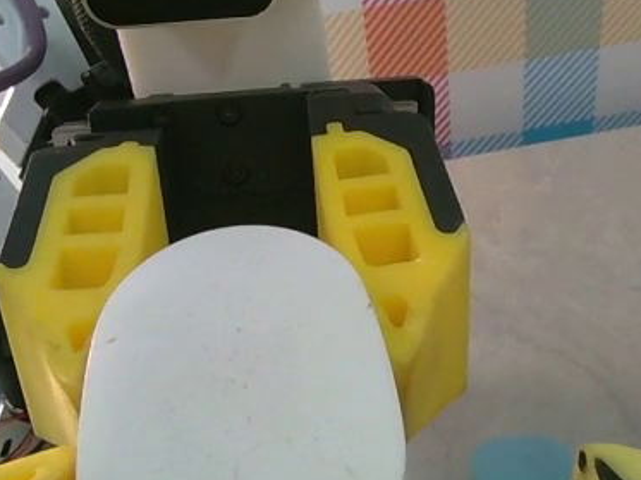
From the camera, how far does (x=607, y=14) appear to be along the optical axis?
2.392 feet

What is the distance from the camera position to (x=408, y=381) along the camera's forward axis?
102 millimetres

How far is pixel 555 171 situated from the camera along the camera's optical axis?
69.0 centimetres

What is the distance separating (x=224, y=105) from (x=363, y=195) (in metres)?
0.050

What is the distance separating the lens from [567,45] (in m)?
0.744

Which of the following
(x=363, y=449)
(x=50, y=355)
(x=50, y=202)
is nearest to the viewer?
(x=363, y=449)

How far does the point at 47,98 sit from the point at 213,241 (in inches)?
8.19

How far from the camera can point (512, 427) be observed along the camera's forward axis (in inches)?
17.42

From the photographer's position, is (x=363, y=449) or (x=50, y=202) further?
(x=50, y=202)

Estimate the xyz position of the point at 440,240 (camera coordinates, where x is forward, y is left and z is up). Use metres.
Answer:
(0.116, -0.021, 0.000)

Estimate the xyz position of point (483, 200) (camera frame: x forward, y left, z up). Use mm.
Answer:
(664, -161, 39)

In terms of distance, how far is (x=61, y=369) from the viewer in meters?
0.100

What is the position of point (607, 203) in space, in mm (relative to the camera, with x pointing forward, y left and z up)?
(631, -271, 34)

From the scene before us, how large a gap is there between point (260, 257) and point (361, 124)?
0.174ft

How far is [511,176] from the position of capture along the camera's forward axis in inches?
27.28

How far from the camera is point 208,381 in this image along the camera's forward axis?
0.085 meters

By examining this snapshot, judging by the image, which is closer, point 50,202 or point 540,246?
point 50,202

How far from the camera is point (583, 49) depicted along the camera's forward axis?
0.748 meters

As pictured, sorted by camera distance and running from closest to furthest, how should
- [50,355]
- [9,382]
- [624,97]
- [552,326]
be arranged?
[50,355] → [9,382] → [552,326] → [624,97]

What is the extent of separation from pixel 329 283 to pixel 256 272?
1.1cm

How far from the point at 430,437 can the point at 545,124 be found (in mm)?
483

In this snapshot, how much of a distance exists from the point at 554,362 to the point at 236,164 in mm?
386

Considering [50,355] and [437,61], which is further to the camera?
[437,61]
